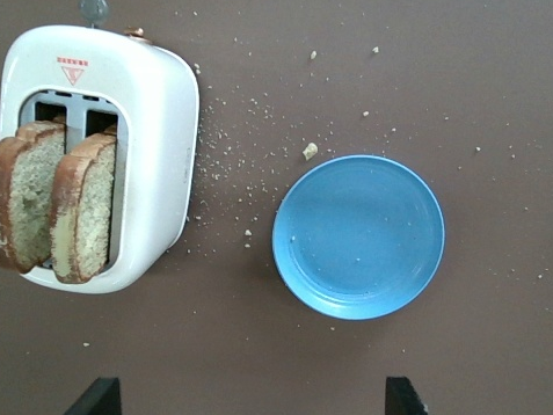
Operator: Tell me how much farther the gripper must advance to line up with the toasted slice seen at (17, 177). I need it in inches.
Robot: Estimated 6.0 inches.
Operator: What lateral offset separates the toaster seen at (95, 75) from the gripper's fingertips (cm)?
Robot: Approximately 13.4 centimetres to the left.
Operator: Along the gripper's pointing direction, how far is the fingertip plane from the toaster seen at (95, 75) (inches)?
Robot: About 7.6 inches.
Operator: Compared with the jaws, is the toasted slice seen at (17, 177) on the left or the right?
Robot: Pretty sure it's left.
